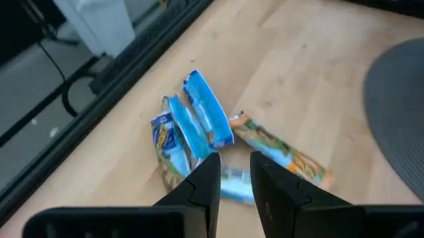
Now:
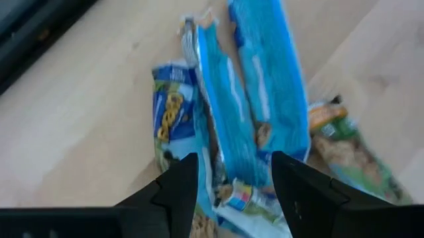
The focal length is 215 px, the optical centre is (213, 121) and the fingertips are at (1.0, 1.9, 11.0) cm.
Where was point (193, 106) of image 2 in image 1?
[173, 132]
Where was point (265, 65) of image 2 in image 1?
[205, 107]
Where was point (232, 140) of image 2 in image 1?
[196, 143]
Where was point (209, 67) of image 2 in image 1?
[177, 112]
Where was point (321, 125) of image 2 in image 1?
[238, 126]
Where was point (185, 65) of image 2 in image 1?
[165, 113]
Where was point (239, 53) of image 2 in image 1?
[192, 106]
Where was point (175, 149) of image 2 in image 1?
[166, 151]
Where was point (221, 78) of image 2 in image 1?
[184, 115]
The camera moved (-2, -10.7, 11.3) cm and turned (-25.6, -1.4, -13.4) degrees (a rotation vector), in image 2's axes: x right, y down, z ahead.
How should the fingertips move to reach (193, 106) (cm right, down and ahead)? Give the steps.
Match in image 1: (173, 132)
Lens distortion: small
With the camera's turn undone = (173, 132) rotated by (25.6, 1.4, 13.4) degrees = (185, 22)
Disparity in y = 22 − 106 = -84 px
Pixels from centre = 22 − 121 = -99 px
Depth = (focal length × move down − pixels from centre × move ahead) / disparity = (215 × (-10.7) − (-99) × 11.3) / (-84) = (-2300.5 − (-1118.7)) / (-84) = -1181.8 / (-84) = 14.1 cm
Right of the camera = (x − centre x) × depth / focal length = (193 − 213) × 14.1 / 215 = -1.3 cm
Down from the camera = (y − centre y) × depth / focal length = (106 − 121) × 14.1 / 215 = -1.0 cm
Offset = (right, down, depth) − fingertips = (-1.3, -1.0, 14.1) − (1.0, 1.9, 11.0) = (-2.3, -2.9, 3.1) cm
Would closing now pinch that exact spot? no
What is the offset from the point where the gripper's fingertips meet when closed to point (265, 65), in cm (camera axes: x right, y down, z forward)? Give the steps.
Match in image 1: (205, 107)
Lens distortion: small
With the camera's turn undone = (205, 107) rotated by (25.6, 1.4, 13.4) degrees = (226, 0)
Disparity in y = 0 − 65 = -65 px
Pixels from centre = 0 − 121 = -121 px
Depth = (focal length × move down − pixels from centre × move ahead) / disparity = (215 × (-10.7) − (-121) × 11.3) / (-65) = (-2300.5 − (-1367.3)) / (-65) = -933.2 / (-65) = 14.4 cm
Right of the camera = (x − centre x) × depth / focal length = (265 − 213) × 14.4 / 215 = 3.5 cm
Down from the camera = (y − centre y) × depth / focal length = (65 − 121) × 14.4 / 215 = -3.8 cm
Offset = (right, down, depth) − fingertips = (3.5, -3.8, 14.4) − (1.0, 1.9, 11.0) = (2.5, -5.7, 3.4) cm
Would closing now pinch that exact spot? no
